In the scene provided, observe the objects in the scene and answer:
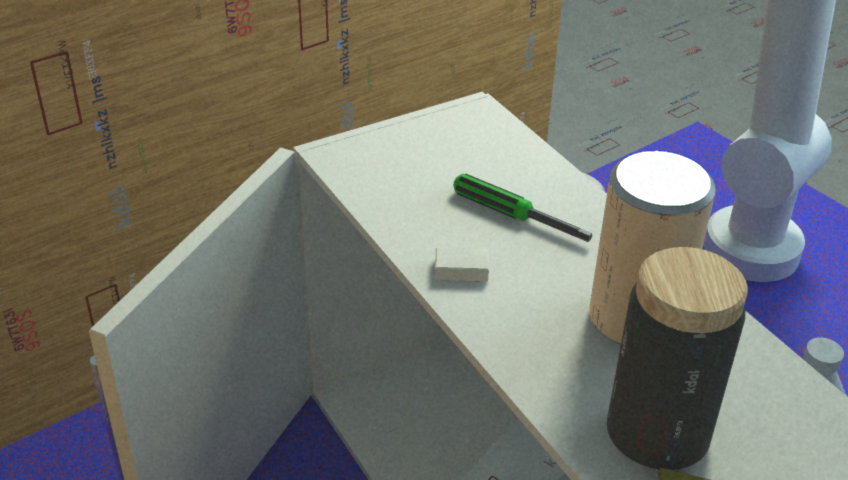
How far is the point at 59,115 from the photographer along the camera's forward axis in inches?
48.78

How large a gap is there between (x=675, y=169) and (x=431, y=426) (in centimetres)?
46.4

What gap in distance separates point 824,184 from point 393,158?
211.7 centimetres

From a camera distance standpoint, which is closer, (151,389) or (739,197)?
(151,389)

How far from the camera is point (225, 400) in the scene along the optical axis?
36.58 inches

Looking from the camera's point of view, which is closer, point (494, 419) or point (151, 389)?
point (151, 389)

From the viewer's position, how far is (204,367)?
878mm

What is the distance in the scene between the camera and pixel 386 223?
83.9 centimetres

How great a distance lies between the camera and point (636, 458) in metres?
0.650

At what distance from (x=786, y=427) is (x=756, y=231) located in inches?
23.16

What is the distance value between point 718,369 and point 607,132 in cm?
236.9

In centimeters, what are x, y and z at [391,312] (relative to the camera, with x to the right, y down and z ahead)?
(-3.3, 7.3, 108.7)

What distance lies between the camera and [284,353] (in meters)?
1.013

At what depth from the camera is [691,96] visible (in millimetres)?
3072

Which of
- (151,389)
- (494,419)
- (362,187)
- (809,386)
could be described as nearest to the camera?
(809,386)

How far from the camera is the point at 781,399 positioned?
2.305 feet

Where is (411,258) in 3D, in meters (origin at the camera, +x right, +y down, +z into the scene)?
(-0.009, 0.014, 0.806)
